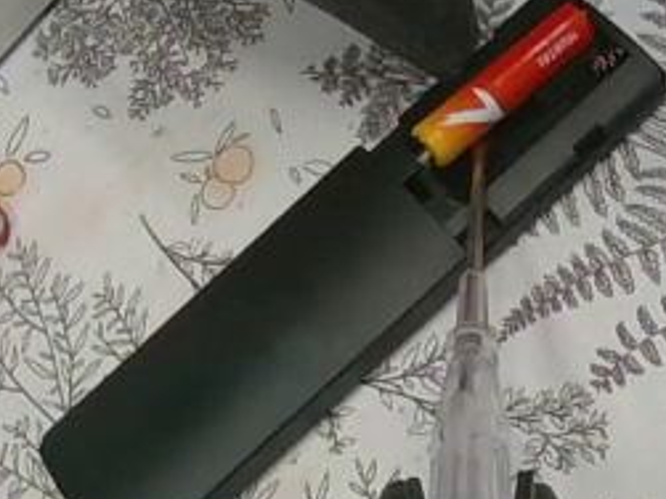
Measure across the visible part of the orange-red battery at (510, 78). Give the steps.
True span ~ 4.4 cm
Opposite edges: (425, 150), (587, 16)
Apparent span = sqrt((587 - 425)**2 + (150 - 16)**2) = 210 px
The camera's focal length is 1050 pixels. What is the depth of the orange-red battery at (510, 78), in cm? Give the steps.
Depth = focal length * true span / apparent span = 1050 * 4.4 / 210 = 22.0 cm
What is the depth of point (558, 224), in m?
0.217
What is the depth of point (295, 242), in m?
0.216
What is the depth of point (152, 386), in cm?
21.6
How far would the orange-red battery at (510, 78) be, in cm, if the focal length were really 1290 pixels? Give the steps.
Depth = focal length * true span / apparent span = 1290 * 4.4 / 210 = 27.0 cm
